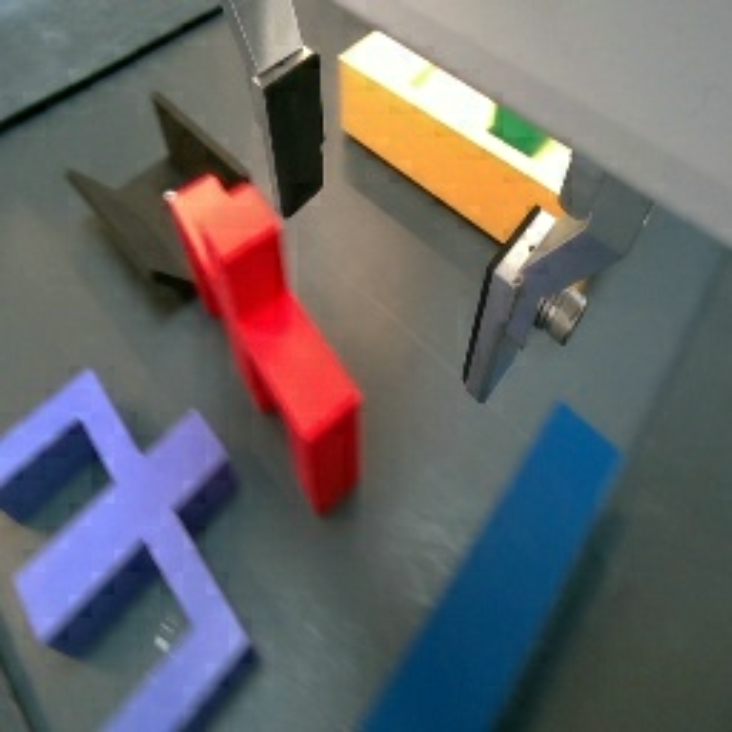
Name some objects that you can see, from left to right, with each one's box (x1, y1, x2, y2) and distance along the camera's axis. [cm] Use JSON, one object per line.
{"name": "purple plastic part", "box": [0, 372, 252, 732], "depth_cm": 20.4}
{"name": "black plastic bracket", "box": [69, 94, 249, 297], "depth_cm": 34.8}
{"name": "red plastic block", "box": [169, 177, 363, 512], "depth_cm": 20.5}
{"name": "yellow rectangular block", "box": [340, 31, 572, 243], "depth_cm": 34.0}
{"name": "blue rectangular block", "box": [363, 406, 620, 732], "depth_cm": 18.4}

